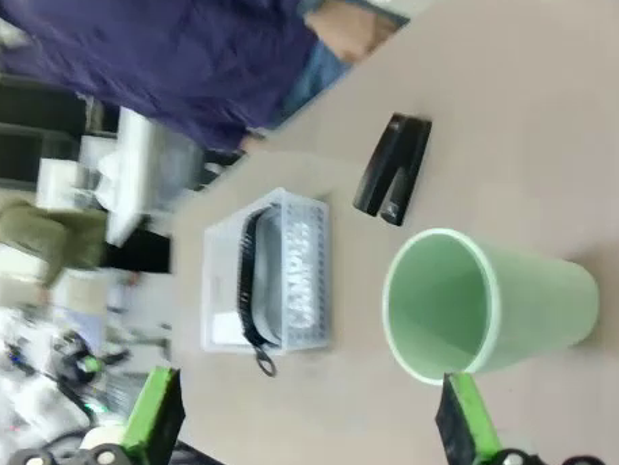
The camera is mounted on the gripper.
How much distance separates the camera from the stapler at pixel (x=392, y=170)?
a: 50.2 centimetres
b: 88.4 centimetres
a
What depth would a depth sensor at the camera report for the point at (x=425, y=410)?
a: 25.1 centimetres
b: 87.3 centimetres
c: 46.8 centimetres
c
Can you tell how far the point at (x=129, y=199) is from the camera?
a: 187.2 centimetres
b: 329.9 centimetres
a
